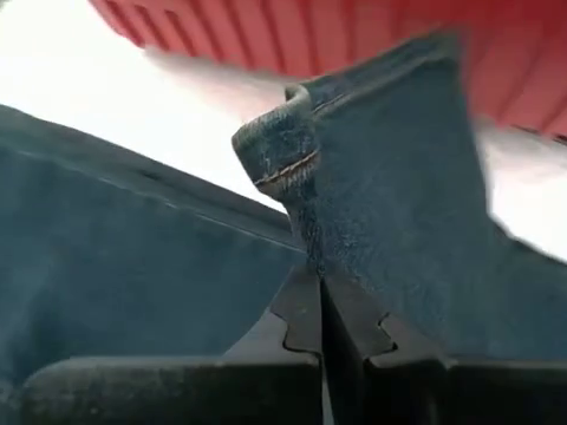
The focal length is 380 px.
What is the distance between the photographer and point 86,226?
0.33 meters

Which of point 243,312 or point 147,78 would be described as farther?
point 147,78

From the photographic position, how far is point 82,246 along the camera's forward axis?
32.1 cm

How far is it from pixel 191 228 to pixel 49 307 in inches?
5.13

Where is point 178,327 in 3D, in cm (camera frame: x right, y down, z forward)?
(-7.9, 8.7, 28.8)

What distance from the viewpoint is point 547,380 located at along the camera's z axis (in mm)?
34

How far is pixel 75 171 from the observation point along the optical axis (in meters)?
0.34

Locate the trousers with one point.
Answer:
(307, 230)

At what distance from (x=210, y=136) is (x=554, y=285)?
31.3 cm

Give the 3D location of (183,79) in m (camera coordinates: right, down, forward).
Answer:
(-0.107, -0.142, 0.407)

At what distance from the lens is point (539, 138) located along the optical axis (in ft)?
1.05

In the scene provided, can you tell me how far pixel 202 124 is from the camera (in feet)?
1.25

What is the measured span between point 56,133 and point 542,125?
1.414ft

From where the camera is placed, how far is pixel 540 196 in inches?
12.02

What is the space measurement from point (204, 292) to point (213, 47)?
231 millimetres

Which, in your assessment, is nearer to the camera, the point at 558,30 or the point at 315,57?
the point at 558,30

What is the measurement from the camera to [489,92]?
27.9cm
